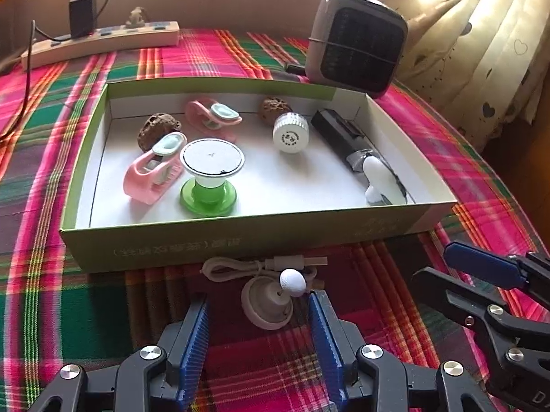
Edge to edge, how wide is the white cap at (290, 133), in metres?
Somewhere near 0.03 m.

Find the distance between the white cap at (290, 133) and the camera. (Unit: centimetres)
I'd say 19 cm.

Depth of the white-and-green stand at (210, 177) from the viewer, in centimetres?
Estimated at 13 cm.

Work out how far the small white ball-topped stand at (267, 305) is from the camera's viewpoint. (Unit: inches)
5 in.

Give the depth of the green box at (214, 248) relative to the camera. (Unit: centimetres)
Approximately 13 cm.

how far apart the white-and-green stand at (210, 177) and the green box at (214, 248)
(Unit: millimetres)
Straight line: 34 mm.

